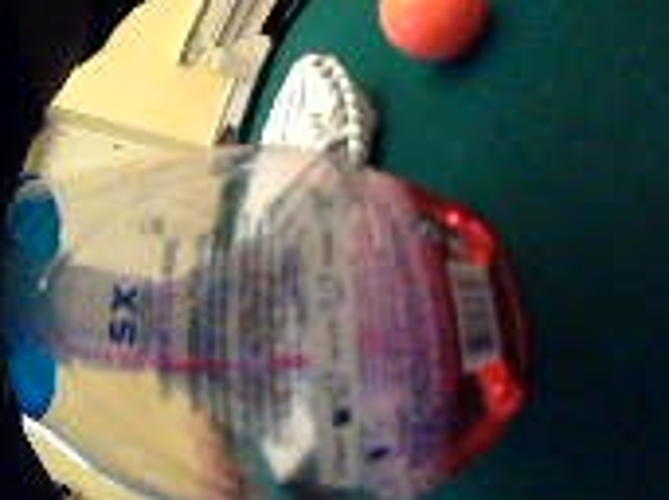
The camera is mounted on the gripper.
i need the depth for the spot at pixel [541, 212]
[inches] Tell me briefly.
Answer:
Close to 4.2 inches.
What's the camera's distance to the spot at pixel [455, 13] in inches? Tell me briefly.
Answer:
Depth: 4.7 inches.
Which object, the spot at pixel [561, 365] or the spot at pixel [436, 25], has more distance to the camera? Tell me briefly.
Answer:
The spot at pixel [436, 25] is deeper.
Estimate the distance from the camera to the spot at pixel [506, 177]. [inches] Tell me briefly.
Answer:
It's about 4.9 inches away.
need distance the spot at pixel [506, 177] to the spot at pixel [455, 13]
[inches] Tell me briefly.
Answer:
The distance is about 3.5 inches.
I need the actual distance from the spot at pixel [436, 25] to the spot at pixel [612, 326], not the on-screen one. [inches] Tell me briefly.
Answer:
I get 6.2 inches.
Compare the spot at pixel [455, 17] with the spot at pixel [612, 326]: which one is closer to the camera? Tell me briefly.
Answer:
Closer: the spot at pixel [612, 326]
